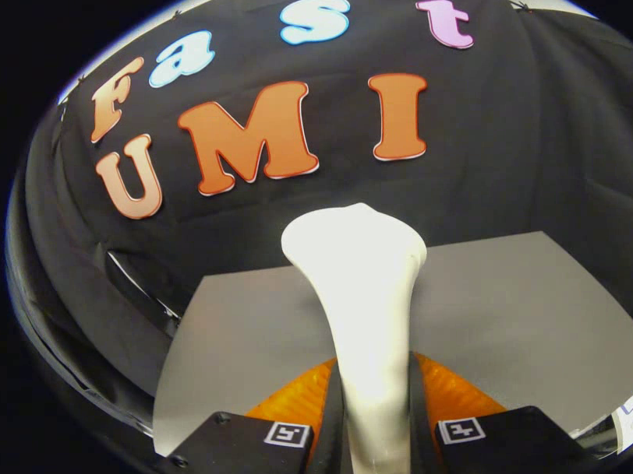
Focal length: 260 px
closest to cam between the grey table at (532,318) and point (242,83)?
The grey table at (532,318).
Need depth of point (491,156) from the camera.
73.8cm.
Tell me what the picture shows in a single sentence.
A gripper with orange fingers holds a smooth white object with a wide, rounded top above a grey table, with colourful letters spelling "Fast UMI" on a black cloth behind it.
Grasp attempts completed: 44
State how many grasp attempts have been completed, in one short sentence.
44 grasp attempts have been completed.
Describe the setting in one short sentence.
A plain grey table stands in front of a black cloth backdrop.
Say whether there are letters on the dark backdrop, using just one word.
Yes
